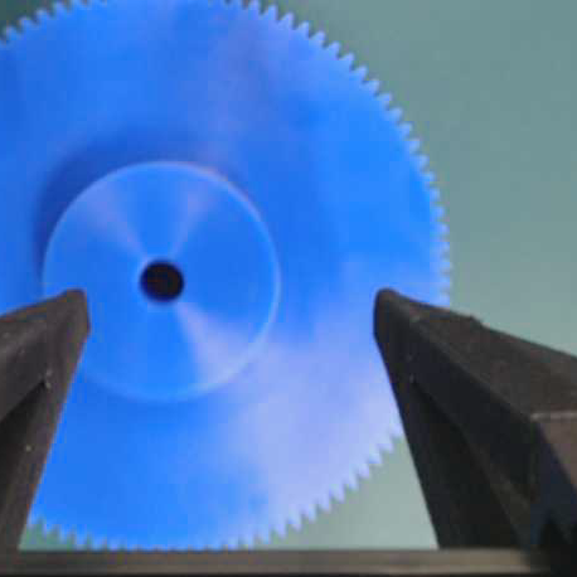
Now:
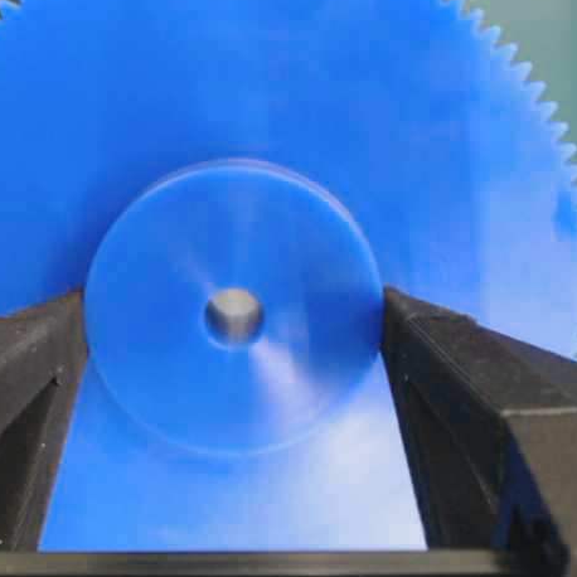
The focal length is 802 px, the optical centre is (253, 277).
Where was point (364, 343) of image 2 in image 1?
moved
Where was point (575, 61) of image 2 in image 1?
out of view
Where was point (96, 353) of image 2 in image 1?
moved
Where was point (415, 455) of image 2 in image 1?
on the gripper
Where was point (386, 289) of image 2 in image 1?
moved
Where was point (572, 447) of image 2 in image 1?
on the gripper
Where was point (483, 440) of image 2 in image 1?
on the gripper
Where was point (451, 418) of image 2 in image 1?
on the gripper
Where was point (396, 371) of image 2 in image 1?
on the gripper
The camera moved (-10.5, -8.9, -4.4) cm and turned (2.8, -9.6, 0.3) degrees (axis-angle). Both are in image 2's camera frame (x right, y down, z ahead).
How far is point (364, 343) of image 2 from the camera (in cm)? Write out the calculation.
Same point in image 1: it moved, so can't triangulate
Depth ≈ 16.1 cm
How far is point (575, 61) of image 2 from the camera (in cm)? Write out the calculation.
Same point in image 1: out of view, so can't triangulate
Depth ≈ 27.3 cm
